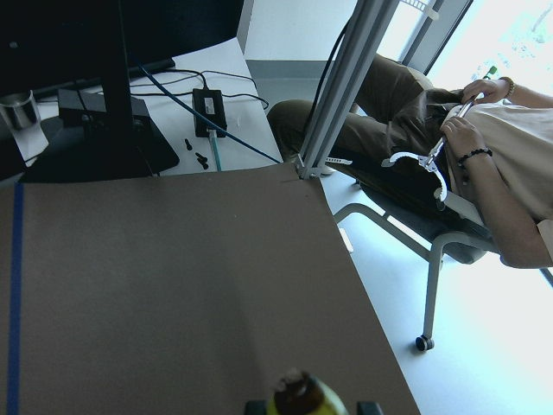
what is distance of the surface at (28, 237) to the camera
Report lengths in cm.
46.1 centimetres.
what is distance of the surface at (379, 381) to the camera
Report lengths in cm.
45.2 centimetres.
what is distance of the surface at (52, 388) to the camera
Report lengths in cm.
38.1 centimetres.
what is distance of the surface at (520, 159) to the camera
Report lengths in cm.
98.3 centimetres.
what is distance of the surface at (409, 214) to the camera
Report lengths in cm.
115.4 centimetres.
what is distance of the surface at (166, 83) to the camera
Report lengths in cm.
80.1 centimetres.
